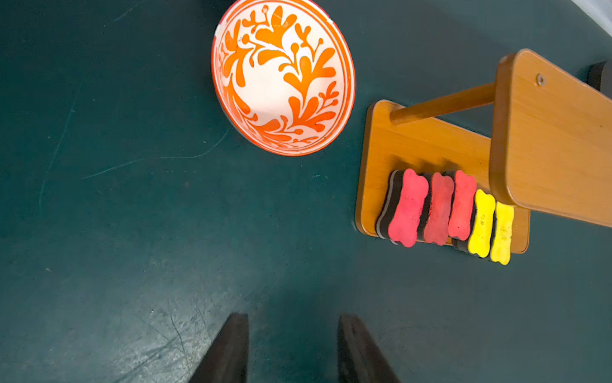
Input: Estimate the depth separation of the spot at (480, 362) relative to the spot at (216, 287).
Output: Depth difference is 6.1 inches.
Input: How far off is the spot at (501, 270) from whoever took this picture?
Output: About 16.4 inches.
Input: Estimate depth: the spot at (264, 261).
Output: Estimated at 10.2 inches.
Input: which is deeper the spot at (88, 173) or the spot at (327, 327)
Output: The spot at (327, 327) sits farther back.
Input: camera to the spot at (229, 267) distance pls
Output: It's about 9.7 inches away.
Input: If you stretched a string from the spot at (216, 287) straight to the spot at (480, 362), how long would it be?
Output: Roughly 14.1 inches in a straight line.
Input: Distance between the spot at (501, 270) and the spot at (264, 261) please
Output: That's roughly 13.5 inches.
